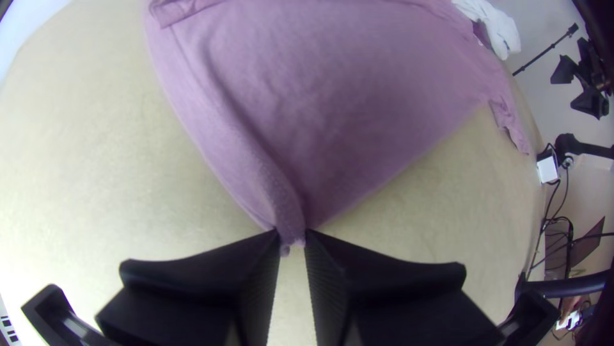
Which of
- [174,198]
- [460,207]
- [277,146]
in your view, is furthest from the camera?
[460,207]

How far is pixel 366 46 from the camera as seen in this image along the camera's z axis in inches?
6.84

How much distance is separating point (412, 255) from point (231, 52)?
19.6cm

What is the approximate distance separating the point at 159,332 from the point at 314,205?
0.11m

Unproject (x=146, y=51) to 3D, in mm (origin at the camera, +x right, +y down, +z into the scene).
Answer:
(-114, -99, 125)

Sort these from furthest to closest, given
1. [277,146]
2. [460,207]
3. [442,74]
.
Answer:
[442,74] > [460,207] > [277,146]

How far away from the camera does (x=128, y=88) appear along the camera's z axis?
4.56 inches

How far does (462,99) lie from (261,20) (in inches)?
9.36

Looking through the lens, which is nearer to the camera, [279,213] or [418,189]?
[279,213]

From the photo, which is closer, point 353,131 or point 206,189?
point 206,189

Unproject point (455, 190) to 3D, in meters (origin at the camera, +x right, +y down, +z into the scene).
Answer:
(0.144, 0.012, 0.156)

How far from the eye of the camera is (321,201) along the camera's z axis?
0.13 meters

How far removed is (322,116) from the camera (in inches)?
5.59

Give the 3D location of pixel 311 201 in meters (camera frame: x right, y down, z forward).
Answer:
(0.012, 0.014, 0.127)

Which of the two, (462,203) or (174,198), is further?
(462,203)

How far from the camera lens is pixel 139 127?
0.368 feet

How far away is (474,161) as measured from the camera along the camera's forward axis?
176mm

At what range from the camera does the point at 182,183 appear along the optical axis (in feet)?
0.37

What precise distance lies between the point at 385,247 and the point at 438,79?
19.5 cm

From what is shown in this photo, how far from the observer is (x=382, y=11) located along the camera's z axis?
20.4 cm

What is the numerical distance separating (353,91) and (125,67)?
7.06 inches

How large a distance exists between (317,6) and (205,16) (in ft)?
0.36

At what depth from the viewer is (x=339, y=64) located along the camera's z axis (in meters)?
0.16
